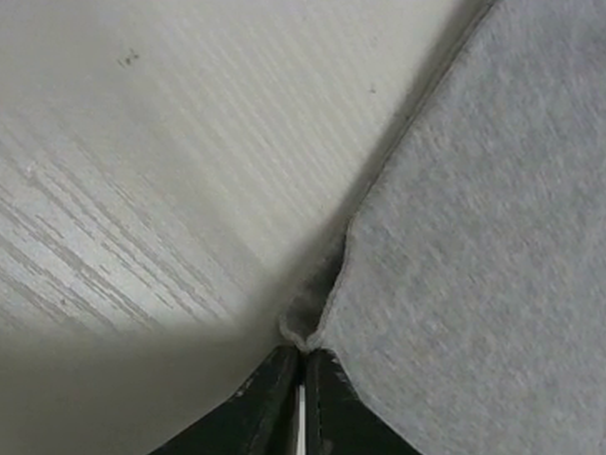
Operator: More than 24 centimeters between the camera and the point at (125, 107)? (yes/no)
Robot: No
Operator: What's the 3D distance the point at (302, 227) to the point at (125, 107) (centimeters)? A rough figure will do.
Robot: They're about 5 centimeters apart.
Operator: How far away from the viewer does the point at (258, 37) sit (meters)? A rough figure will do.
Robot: It's 0.15 meters away.
